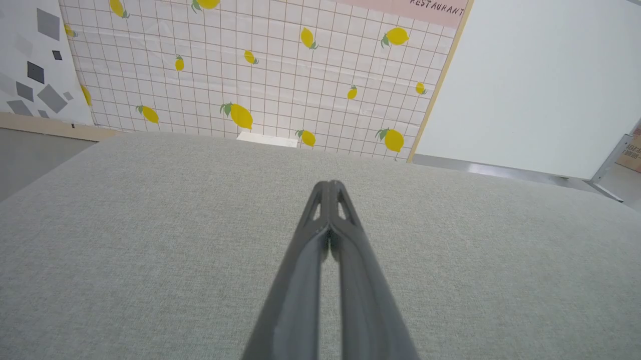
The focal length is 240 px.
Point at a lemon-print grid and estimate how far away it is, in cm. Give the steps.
Position in the image: (290, 88)
Opposite edges: (71, 48), (433, 88)
Span in pixels = sqrt((433 - 71)^2 + (88 - 48)^2) = 364 px
Physical span: about 124.2 cm
Distance from the camera = focal length * physical span / span in pixels = 240 * 124.2 / 364 = 81.9 cm
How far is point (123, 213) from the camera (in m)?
0.246
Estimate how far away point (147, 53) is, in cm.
78.7
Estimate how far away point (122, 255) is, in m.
0.206
